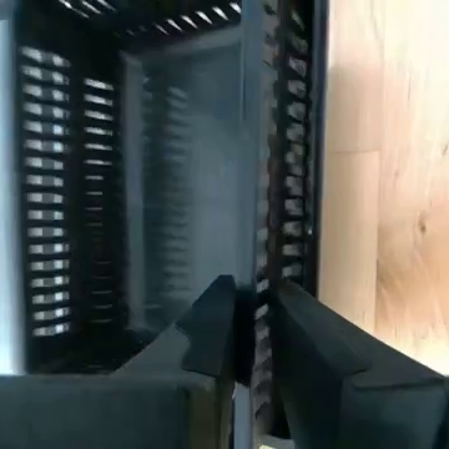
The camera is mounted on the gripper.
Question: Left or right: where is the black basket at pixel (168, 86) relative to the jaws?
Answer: Left.

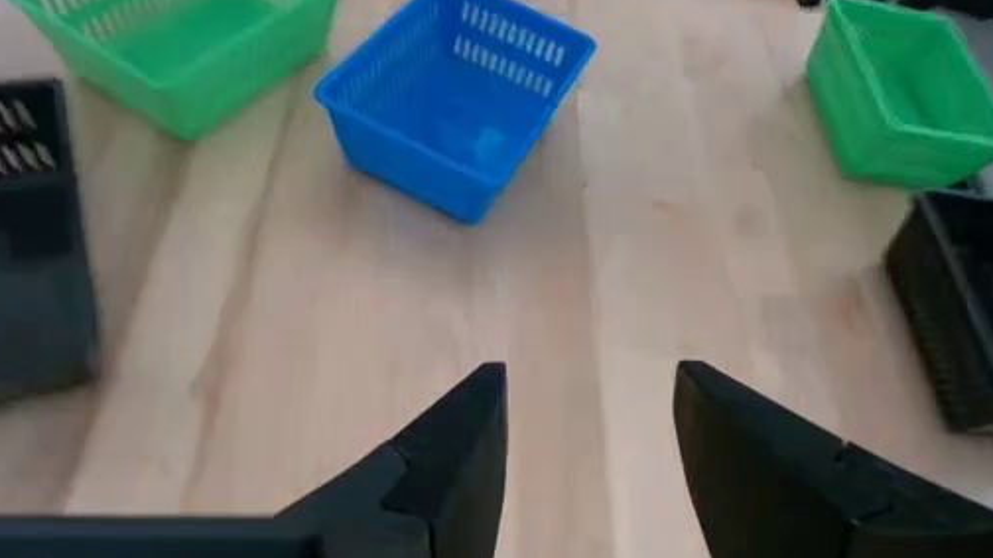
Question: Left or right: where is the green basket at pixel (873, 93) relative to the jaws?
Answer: Right.

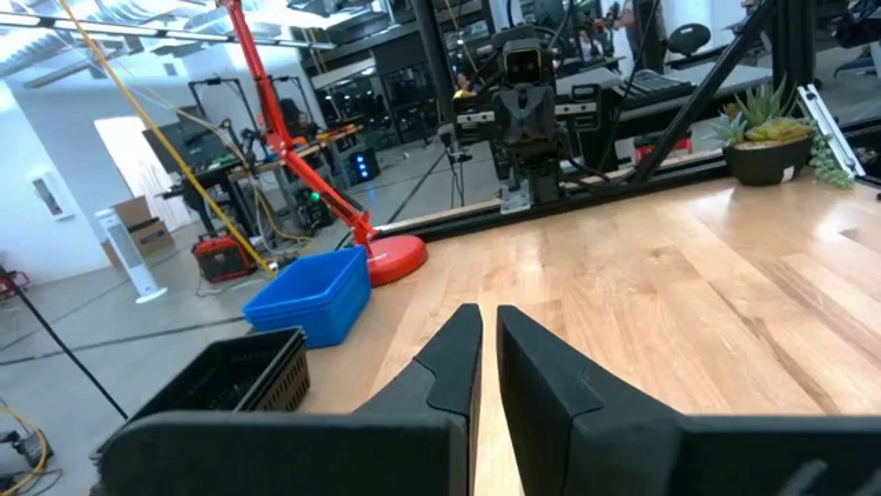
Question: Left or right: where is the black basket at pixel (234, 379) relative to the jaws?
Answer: Left.

